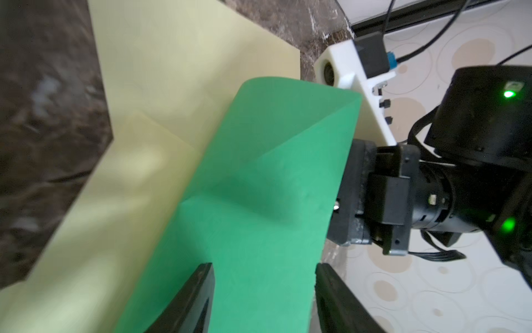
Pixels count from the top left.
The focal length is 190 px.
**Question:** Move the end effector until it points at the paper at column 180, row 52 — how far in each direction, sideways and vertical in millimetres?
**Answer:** left 51 mm, then up 95 mm

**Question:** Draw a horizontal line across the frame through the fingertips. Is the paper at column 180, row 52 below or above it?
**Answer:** above

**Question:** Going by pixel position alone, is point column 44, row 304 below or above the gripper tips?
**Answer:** below

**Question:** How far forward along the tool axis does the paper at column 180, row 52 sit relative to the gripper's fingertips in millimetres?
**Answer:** about 67 mm

